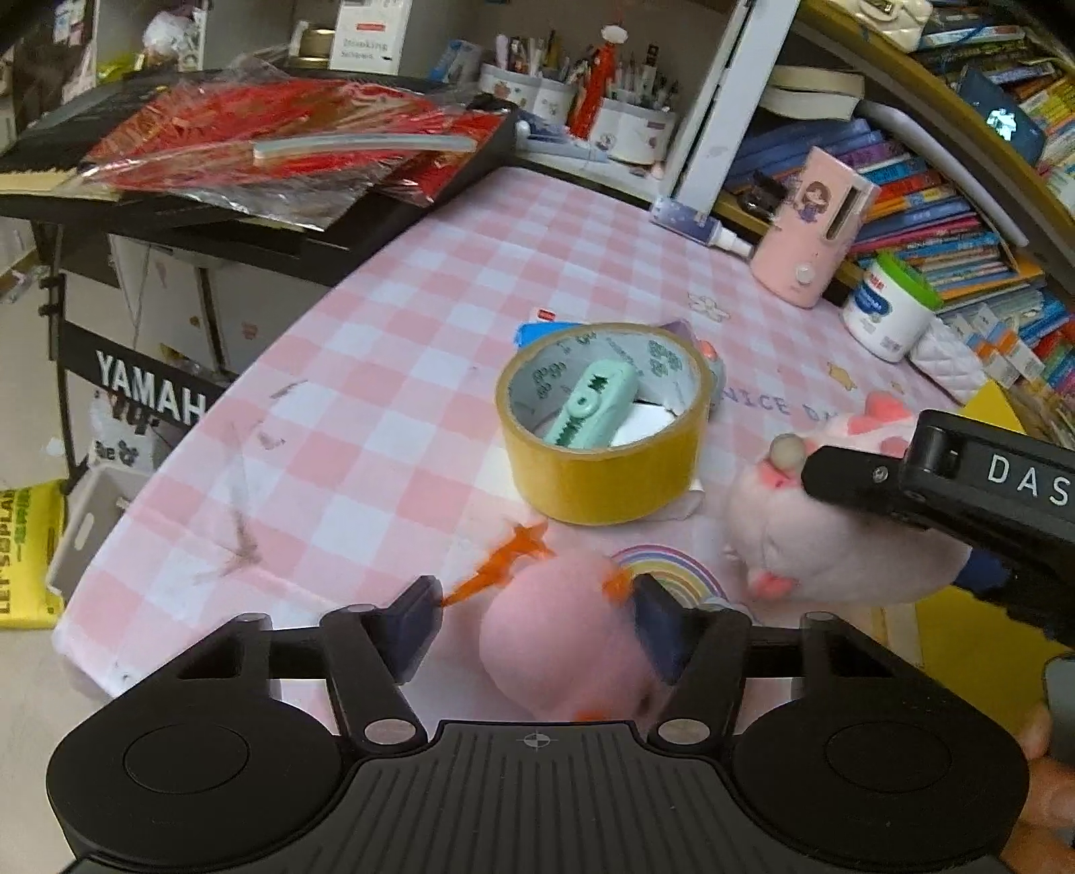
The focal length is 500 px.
> I'd like the distance from the camera to the pink checked cloth. (in millimeters)
209
> Find the true width of the tape roll. (in millimeters)
79
